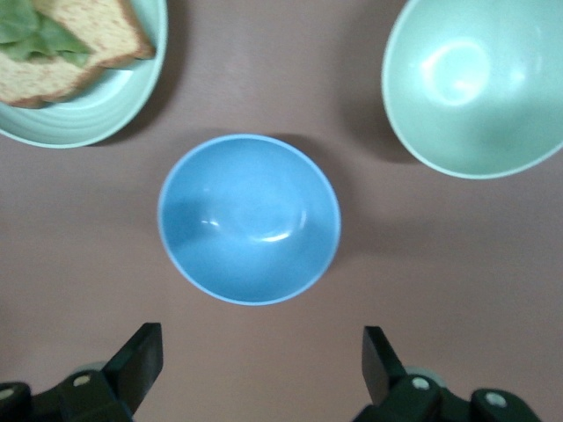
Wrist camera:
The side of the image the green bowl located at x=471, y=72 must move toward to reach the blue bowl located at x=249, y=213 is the left.
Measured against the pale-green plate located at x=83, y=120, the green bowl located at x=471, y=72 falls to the right in the image.
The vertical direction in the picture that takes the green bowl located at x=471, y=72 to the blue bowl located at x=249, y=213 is down.
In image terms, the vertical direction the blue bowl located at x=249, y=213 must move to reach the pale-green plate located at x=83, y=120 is up.
